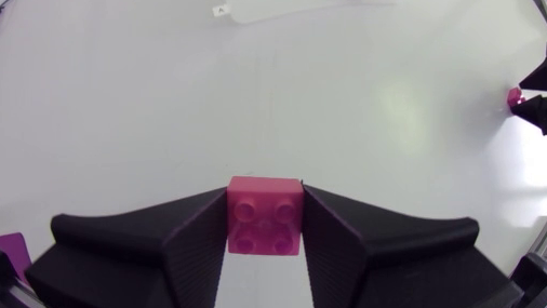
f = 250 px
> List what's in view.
Pinkish-red toy brick, black gripper fingers, white tabletop, small pink object at right, purple item at left, white piece at top
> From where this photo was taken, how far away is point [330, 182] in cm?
Around 22.4cm.
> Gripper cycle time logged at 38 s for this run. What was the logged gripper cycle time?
38 s
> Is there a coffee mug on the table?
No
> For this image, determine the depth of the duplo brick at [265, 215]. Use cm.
Around 9.6cm.
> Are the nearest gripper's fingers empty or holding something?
Holding something
